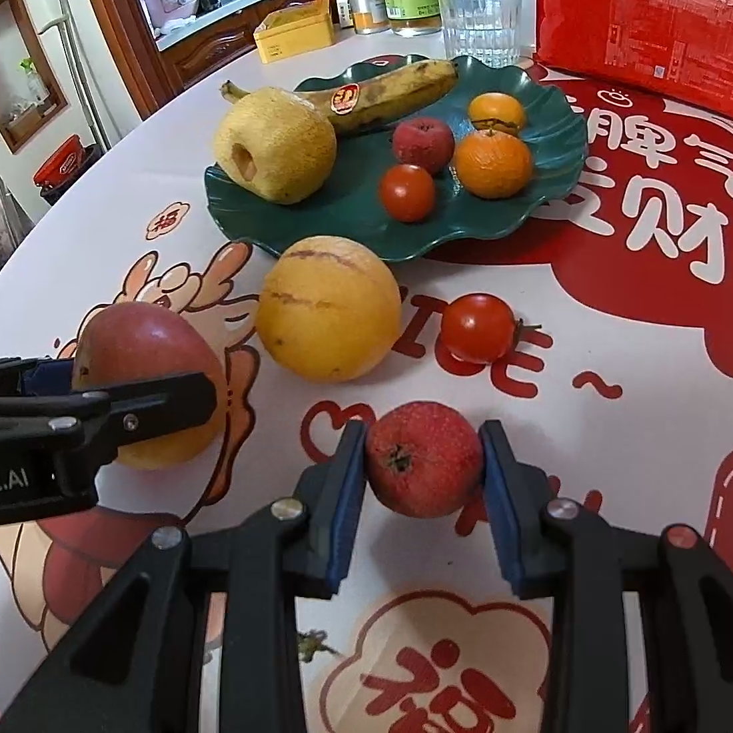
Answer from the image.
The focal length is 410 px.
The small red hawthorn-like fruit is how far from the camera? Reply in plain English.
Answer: Maybe 10.1 cm.
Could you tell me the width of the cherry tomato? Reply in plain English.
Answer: The cherry tomato: about 2.8 cm.
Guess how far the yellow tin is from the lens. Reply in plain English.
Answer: Looks like 39.9 cm.
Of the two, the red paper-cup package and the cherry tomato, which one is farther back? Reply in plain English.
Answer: The red paper-cup package is deeper.
